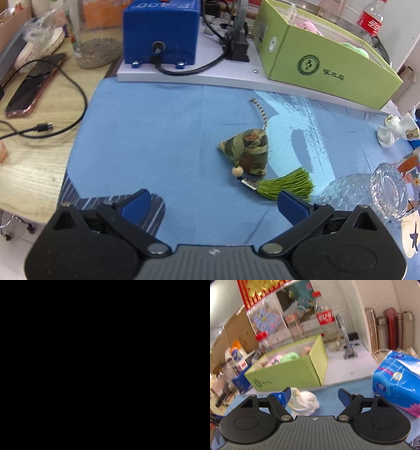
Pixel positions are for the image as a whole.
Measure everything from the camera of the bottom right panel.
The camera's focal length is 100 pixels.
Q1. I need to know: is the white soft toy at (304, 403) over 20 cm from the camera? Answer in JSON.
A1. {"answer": false}

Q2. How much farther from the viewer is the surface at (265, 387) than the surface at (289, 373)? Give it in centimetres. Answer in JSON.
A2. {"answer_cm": 6.6}

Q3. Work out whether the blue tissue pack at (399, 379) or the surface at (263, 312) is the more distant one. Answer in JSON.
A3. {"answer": "surface at (263, 312)"}

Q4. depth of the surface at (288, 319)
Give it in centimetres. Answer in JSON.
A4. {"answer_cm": 34.7}

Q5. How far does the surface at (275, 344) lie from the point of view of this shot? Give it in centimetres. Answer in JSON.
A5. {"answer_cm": 47.3}

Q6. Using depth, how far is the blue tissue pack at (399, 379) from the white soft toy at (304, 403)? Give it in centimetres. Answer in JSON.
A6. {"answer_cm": 16.4}

